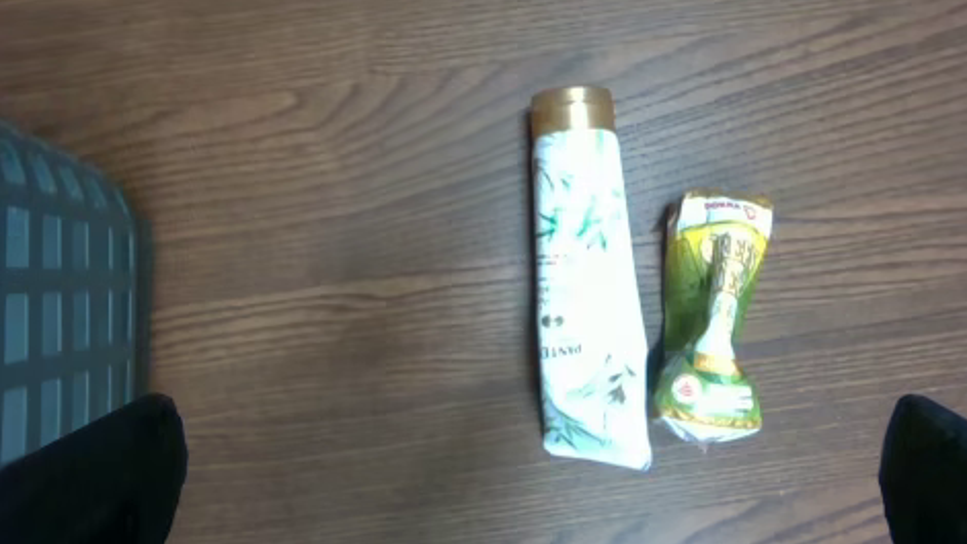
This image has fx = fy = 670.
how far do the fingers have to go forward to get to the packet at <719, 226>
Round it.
roughly 25 centimeters
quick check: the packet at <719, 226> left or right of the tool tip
right
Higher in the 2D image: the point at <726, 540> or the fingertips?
the fingertips
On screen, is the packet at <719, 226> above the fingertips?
yes
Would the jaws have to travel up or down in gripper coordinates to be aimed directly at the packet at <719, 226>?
down
